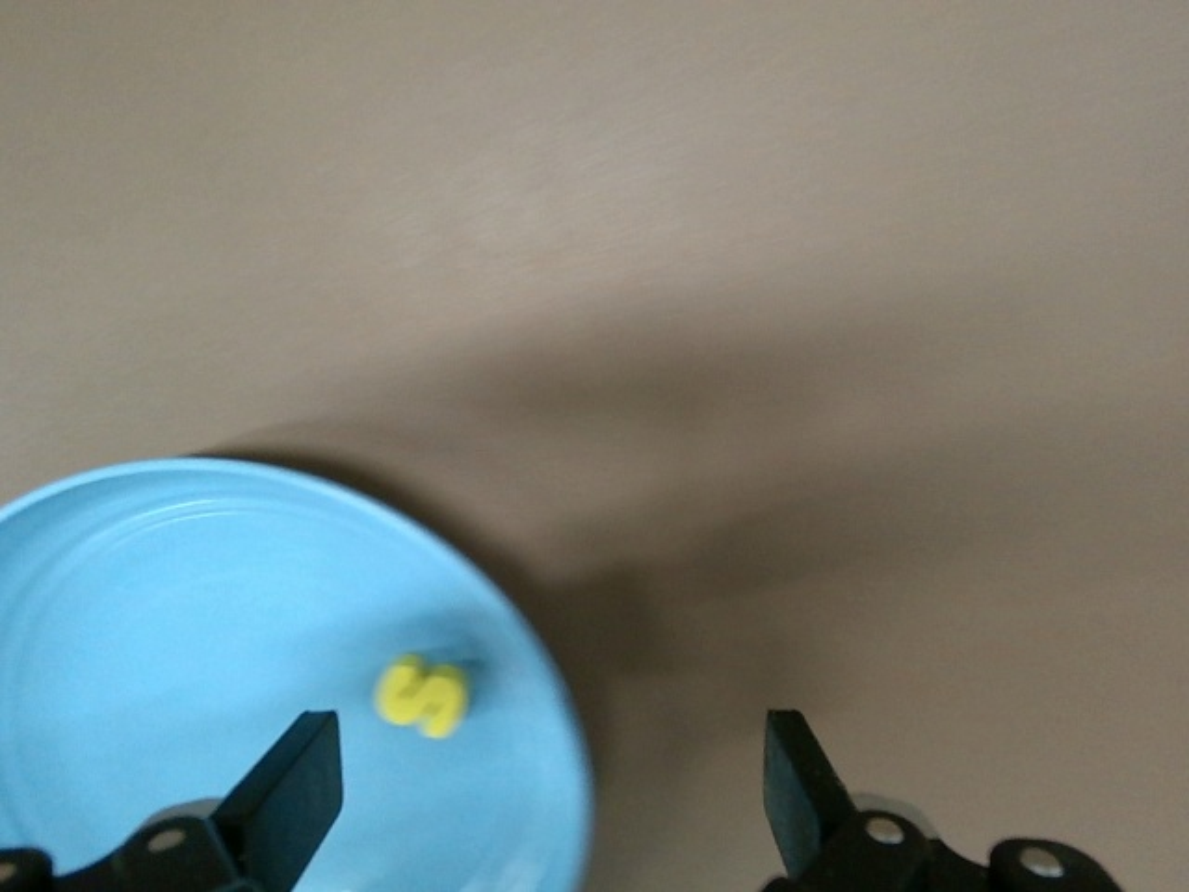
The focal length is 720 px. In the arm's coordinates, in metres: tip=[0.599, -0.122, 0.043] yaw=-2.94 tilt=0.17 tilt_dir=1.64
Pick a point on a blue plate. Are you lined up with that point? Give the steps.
Blue plate: pixel (168, 612)
Where the gripper would land: (568, 624)
Gap right in the picture ~ -0.117 m
Gap up in the picture ~ 0.007 m
Picture right, in the arm's axes = (cos(yaw), sin(yaw)) = (cos(-2.94), sin(-2.94)) = (-0.980, -0.200)
Picture up, in the arm's axes = (-sin(yaw), cos(yaw)) = (0.200, -0.980)
Move = gap right * picture right + gap up * picture up = -0.117 * (-0.980, -0.200) + 0.007 * (0.200, -0.980) = (0.116, 0.017) m
Target = tip + move = (0.599, -0.122) + (0.116, 0.017) = (0.715, -0.105) m
Length of the move = sqrt(0.116**2 + 0.017**2) = 0.117 m
Lined up (within 0.02 m)? 0.117 >= 0.02, so no
